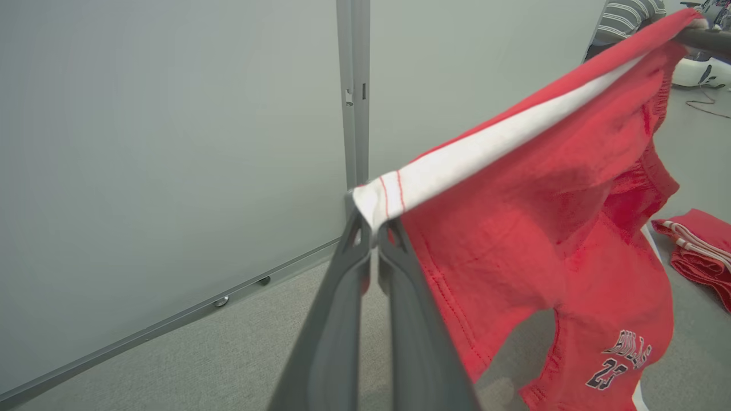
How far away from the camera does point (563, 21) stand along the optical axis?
70.1 centimetres

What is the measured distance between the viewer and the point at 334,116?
50.4cm

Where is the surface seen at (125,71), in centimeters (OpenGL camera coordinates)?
(-27.6, 14.6, -30.4)

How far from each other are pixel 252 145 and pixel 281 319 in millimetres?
277

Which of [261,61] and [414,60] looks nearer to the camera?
[261,61]

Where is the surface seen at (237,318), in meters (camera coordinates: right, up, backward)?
(-0.152, -0.140, -0.324)

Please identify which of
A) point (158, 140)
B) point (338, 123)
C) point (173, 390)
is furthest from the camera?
point (338, 123)

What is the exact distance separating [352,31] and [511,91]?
538 millimetres

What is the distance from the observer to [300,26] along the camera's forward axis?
14.89 inches

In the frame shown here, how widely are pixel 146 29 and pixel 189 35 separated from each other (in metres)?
0.042

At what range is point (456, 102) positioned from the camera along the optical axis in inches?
26.02

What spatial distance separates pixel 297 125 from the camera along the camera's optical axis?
0.476 meters

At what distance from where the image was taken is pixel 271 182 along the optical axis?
0.515 meters

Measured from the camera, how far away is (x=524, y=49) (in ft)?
2.247

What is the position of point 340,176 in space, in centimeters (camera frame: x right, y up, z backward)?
(-5.7, 4.9, -60.4)

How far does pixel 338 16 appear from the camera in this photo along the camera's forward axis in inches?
15.64

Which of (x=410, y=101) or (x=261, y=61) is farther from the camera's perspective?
(x=410, y=101)

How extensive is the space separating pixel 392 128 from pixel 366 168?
103mm

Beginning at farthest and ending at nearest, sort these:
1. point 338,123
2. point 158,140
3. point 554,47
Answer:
1. point 554,47
2. point 338,123
3. point 158,140

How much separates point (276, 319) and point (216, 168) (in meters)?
0.263

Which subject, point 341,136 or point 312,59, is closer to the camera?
point 312,59

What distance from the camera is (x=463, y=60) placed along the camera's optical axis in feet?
1.944

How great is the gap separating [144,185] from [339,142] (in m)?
0.322
